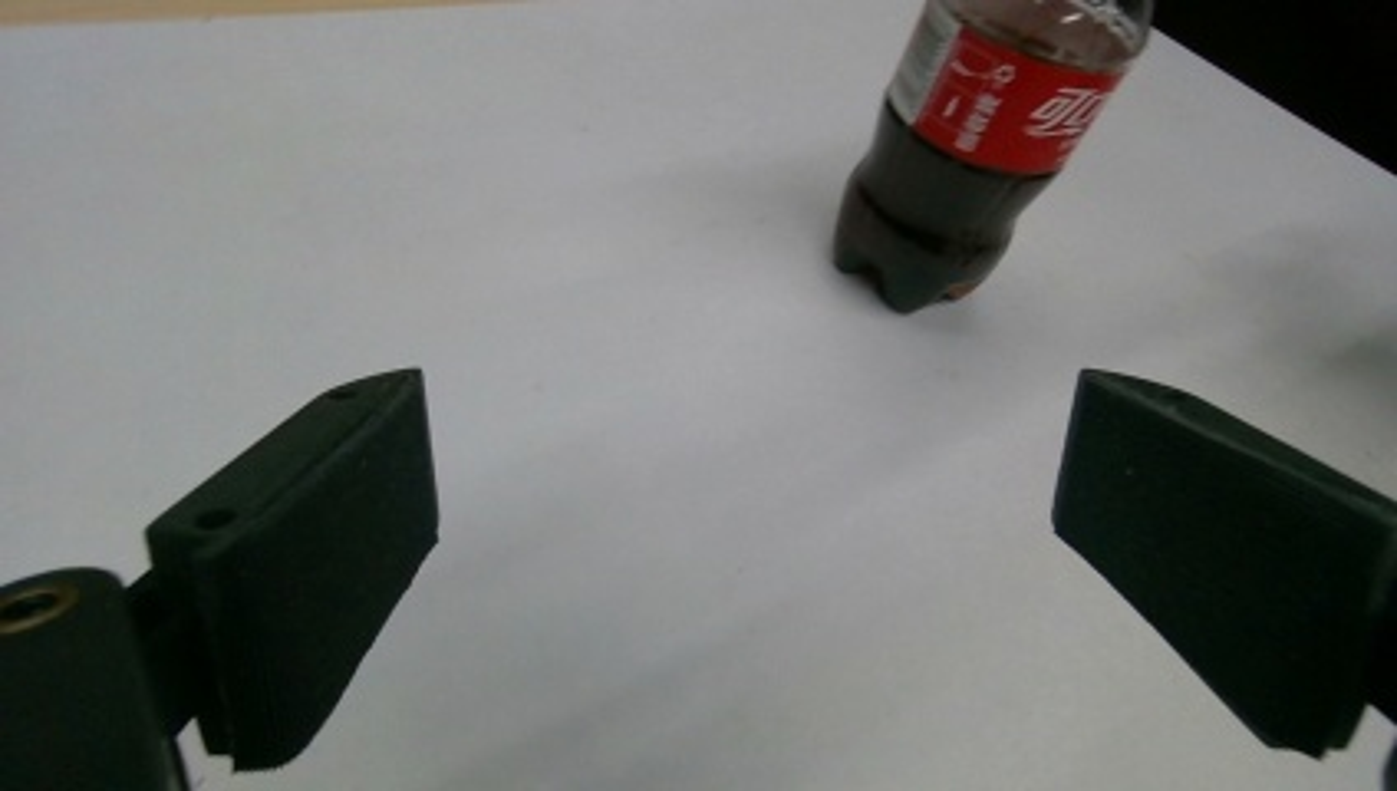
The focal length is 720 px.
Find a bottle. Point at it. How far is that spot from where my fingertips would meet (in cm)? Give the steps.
Where the fingertips would meet: pixel (759, 443), depth ≈ 11.4 cm
Bottle: pixel (1016, 64), depth ≈ 19.1 cm
Forward = object depth − fingertip depth = 19.1 − 11.4 = 7.7 cm
Right of the fingertips ≈ 7.6 cm
Down from the fingertips ≈ -9.7 cm
Distance = √(forward² + right² + down²) = √(7.7² + 7.6² + (-9.7)²) = 14.5 cm
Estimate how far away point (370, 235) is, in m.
0.234
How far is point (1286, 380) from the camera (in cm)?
29.2
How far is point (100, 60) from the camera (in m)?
0.258
